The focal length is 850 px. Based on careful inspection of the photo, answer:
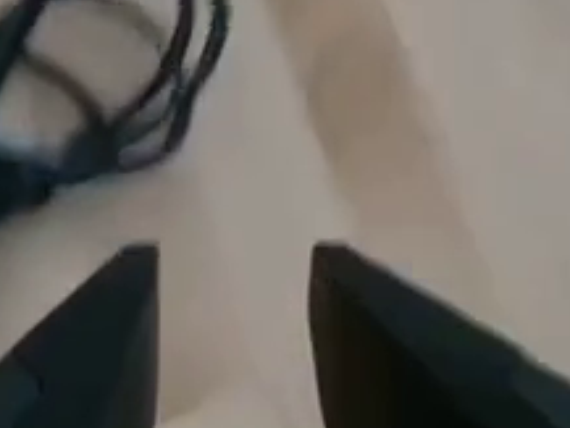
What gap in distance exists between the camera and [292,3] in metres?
0.310

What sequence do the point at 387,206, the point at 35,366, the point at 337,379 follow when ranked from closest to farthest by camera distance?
the point at 35,366 < the point at 337,379 < the point at 387,206

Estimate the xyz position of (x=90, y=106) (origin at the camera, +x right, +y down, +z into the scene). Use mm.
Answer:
(-63, -35, 266)

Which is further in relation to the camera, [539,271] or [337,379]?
[539,271]

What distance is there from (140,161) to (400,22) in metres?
0.135

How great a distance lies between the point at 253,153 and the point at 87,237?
6.5 centimetres

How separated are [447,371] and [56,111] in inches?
8.47

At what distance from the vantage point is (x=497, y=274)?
326mm

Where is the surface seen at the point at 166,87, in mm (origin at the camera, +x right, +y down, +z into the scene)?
(-38, -40, 264)

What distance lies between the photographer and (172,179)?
0.278 m

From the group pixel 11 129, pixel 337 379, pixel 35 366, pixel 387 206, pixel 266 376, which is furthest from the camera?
pixel 387 206

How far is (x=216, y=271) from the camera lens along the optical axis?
27.9 cm

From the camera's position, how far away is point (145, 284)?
0.090m

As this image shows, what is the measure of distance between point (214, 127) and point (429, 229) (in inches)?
3.44

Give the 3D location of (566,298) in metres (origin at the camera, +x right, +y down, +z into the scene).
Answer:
(0.102, 0.030, 0.337)

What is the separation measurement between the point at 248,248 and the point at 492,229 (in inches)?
3.85

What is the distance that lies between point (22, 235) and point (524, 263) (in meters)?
0.185

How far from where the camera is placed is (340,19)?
0.317 meters

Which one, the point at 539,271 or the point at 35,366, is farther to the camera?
the point at 539,271

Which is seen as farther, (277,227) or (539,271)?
(539,271)

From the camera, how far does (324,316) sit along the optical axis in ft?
0.333

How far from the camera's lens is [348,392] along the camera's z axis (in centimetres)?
9.3

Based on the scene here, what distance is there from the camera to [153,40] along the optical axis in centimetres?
28.3
